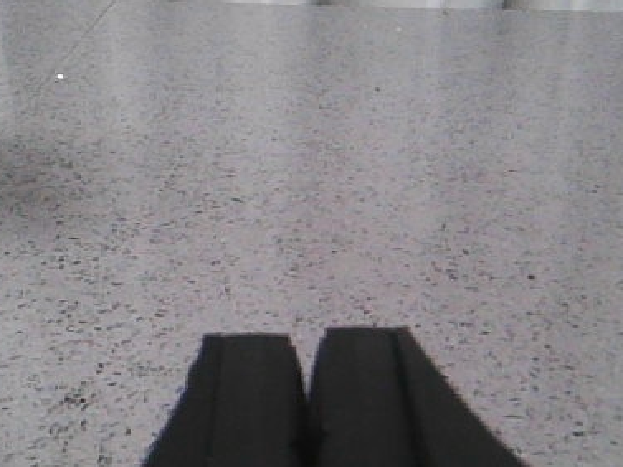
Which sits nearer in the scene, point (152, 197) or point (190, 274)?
point (190, 274)

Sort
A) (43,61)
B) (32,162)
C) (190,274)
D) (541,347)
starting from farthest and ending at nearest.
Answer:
(43,61), (32,162), (190,274), (541,347)

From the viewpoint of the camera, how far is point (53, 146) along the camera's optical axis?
1.320ft

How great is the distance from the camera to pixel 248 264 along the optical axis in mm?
315

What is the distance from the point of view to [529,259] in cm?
32.7

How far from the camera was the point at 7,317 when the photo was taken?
0.917 feet

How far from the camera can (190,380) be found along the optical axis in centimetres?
9.7

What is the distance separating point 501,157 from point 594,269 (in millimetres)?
104

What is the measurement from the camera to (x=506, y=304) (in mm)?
300

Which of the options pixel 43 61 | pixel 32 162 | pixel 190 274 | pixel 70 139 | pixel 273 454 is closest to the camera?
pixel 273 454

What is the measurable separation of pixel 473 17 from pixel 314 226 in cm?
38.2

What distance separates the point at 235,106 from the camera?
462 millimetres

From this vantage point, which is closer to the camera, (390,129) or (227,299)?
(227,299)

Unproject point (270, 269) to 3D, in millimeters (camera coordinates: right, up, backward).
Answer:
(-16, -14, -313)

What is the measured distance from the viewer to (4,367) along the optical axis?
0.845ft

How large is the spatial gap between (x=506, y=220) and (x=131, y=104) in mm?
222

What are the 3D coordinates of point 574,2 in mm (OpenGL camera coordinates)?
(225, 198, -694)

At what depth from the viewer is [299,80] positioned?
0.506 meters

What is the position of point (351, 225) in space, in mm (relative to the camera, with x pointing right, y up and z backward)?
(17, 4, -345)

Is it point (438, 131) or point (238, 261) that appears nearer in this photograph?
point (238, 261)

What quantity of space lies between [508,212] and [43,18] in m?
0.410

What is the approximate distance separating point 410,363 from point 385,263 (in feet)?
0.725

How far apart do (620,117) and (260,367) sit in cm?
41.7
